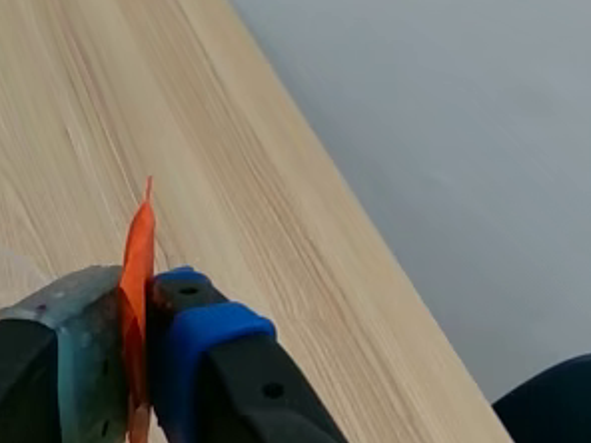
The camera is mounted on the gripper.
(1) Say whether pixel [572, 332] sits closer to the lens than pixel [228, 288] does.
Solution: nope
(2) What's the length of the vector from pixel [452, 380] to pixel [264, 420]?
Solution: approximately 0.549 m
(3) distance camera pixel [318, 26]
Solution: approximately 0.958 m
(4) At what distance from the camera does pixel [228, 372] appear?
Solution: approximately 0.094 m
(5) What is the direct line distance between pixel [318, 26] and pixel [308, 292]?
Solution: approximately 0.449 m
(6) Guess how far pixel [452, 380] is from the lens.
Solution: approximately 0.608 m
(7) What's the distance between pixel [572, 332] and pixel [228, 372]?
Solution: approximately 1.158 m
